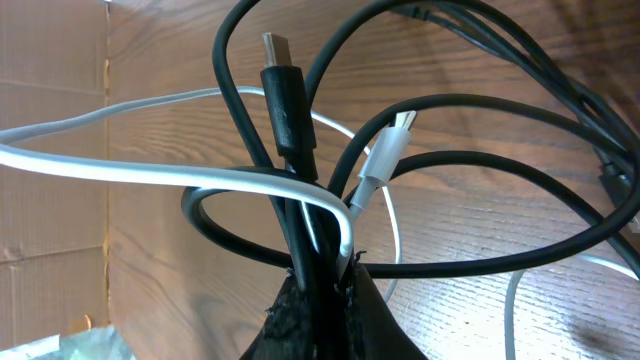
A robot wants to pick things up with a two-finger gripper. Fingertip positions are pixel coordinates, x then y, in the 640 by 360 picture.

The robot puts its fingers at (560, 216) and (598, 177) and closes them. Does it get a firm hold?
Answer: Yes

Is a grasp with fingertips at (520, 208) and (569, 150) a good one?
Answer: Yes

